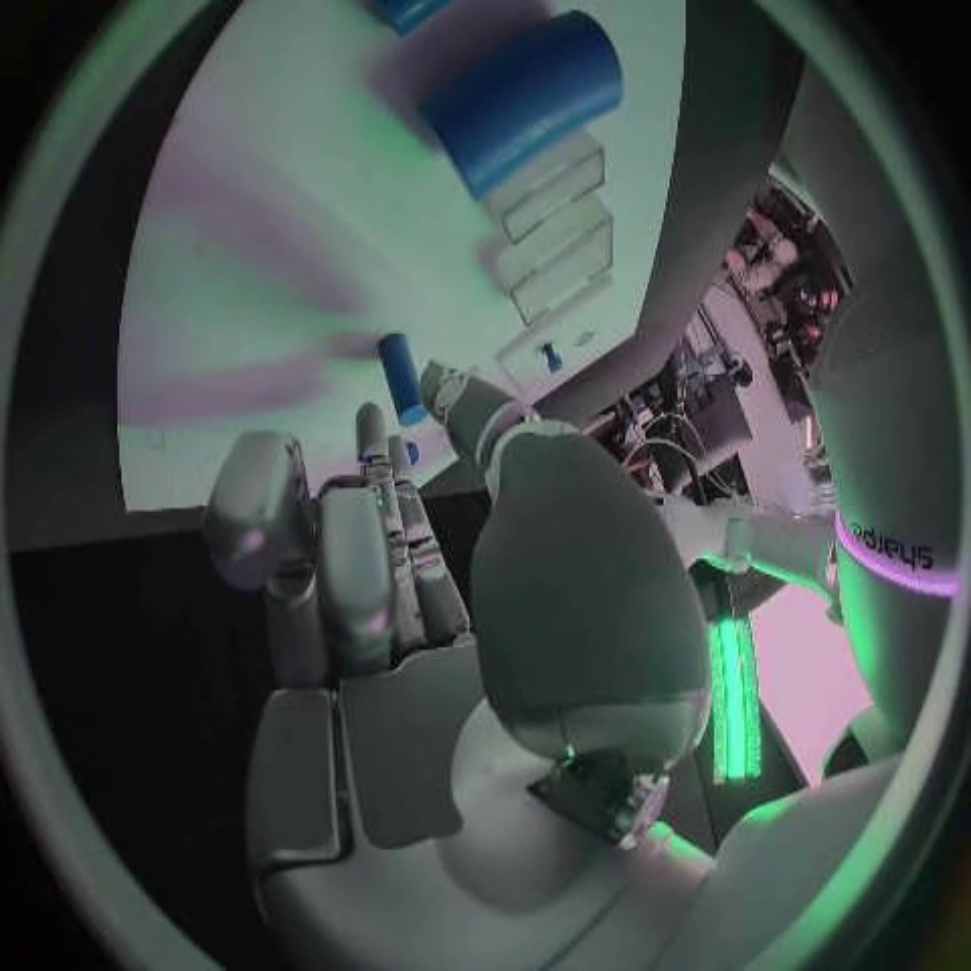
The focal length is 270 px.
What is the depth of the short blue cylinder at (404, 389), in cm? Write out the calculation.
Real size ≈ 4.3 cm
Endpoints: (389, 334), (415, 424)
Size in the image = √((415 - 389)² + (424 - 334)²) = 94 px
Distance from the camera = focal length · real size / size in the image = 270 · 4.3 / 94 = 12.4 cm
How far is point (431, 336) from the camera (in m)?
0.17
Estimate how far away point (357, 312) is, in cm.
11.9
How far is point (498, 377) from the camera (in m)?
0.25
